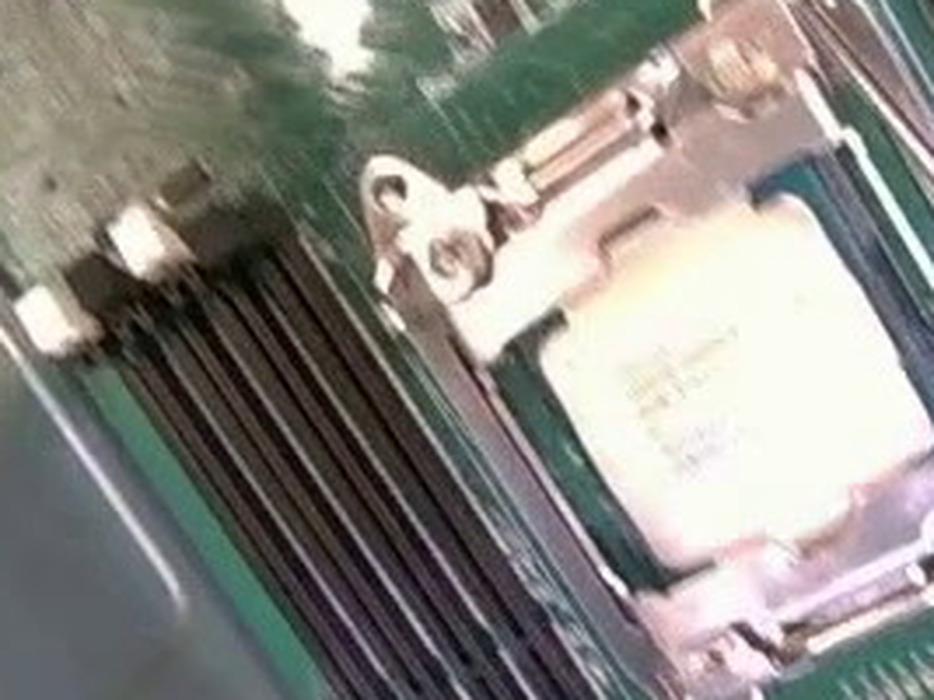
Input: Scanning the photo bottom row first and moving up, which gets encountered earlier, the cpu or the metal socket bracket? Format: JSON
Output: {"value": "the cpu"}
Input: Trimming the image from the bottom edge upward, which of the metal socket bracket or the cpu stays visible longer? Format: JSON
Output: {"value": "the metal socket bracket"}
